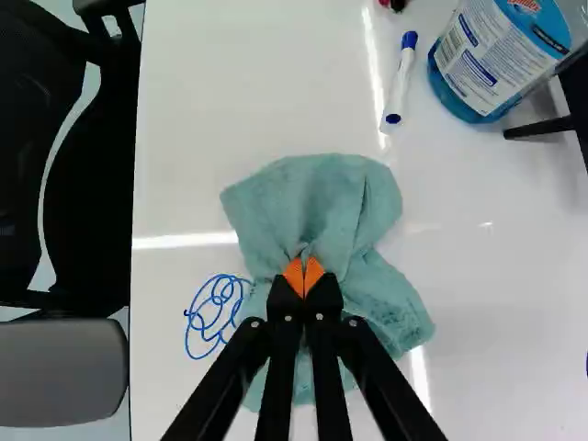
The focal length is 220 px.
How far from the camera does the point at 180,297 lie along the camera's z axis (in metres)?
0.22

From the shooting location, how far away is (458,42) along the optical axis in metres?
0.21

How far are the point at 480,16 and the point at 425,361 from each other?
1.034ft

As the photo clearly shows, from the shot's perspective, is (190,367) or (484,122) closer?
(190,367)

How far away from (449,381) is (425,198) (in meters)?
0.18

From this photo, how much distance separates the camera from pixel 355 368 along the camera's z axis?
119 mm

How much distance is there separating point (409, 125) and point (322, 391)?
0.896 feet

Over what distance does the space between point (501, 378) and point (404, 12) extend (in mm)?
440

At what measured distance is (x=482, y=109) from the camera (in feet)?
0.74

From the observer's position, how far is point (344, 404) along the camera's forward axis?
8.6cm

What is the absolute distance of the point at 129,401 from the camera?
0.20 metres

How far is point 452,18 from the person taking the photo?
8.26 inches

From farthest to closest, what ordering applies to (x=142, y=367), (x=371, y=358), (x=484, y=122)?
1. (x=484, y=122)
2. (x=142, y=367)
3. (x=371, y=358)

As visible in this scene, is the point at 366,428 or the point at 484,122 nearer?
the point at 366,428

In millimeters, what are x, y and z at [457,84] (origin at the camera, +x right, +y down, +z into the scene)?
(162, -153, 227)

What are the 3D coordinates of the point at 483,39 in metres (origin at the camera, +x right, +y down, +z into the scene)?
(0.160, -0.169, 0.188)

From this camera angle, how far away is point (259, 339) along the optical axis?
122mm
